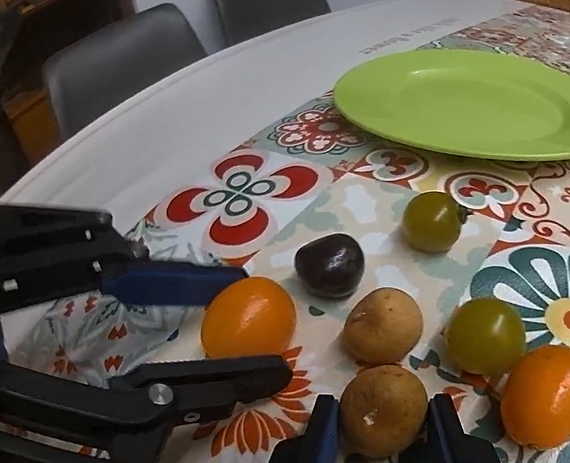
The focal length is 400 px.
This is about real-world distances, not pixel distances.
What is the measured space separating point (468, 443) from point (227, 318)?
0.292 ft

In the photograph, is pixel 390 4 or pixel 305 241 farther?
pixel 390 4

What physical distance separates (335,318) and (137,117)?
0.376 metres

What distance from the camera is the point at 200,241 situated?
0.217 m

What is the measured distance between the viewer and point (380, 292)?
13.2cm

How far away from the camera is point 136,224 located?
250 millimetres

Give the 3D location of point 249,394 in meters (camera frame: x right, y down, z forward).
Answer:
(-0.014, 0.053, 0.124)

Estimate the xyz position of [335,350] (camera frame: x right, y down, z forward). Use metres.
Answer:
(0.019, 0.045, 0.145)

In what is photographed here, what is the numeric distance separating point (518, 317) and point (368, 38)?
0.477 metres

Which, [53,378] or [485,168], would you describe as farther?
[485,168]

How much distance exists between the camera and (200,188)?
0.260 meters

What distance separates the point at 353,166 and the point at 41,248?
17.7cm

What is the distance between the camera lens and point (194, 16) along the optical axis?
3.207 feet

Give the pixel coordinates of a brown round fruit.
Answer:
(383,416)

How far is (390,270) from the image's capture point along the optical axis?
16.9 cm

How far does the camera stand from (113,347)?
0.175m

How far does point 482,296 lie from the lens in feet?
0.480

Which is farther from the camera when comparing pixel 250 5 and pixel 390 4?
pixel 250 5
